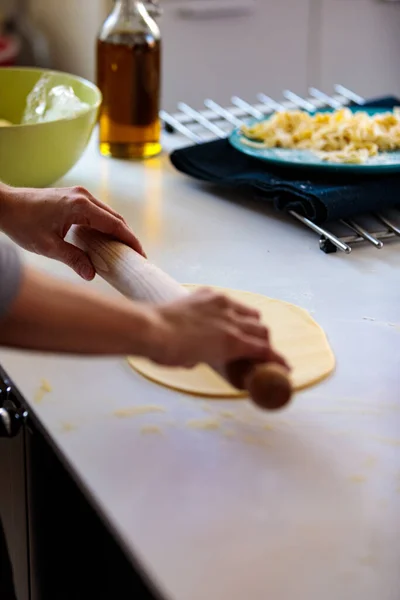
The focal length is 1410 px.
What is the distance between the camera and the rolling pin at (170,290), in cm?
150.6 centimetres

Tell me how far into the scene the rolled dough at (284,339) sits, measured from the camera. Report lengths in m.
1.604 metres

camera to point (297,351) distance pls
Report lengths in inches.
62.3 inches

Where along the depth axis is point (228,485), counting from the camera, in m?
1.373 metres

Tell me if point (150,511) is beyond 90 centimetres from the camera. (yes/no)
yes

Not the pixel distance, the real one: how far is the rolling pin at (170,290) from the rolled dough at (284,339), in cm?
17.1 centimetres

